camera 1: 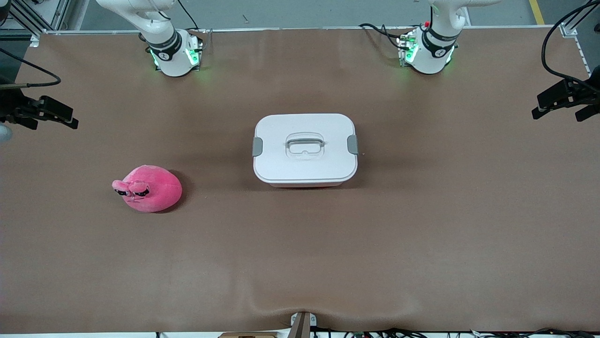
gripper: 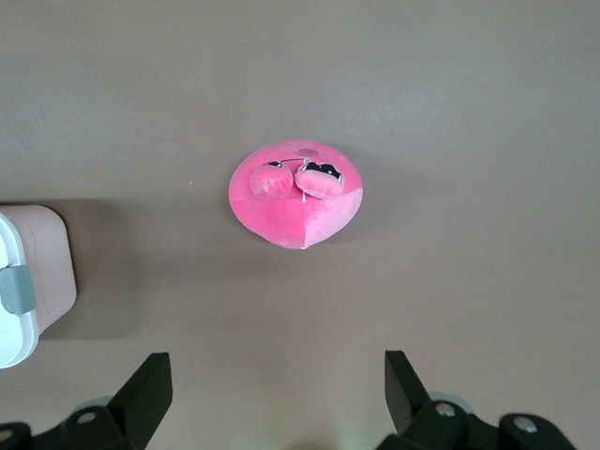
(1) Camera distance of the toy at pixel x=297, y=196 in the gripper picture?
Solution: About 43.2 centimeters
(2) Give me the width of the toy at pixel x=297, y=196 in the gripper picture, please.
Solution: About 16.5 centimeters
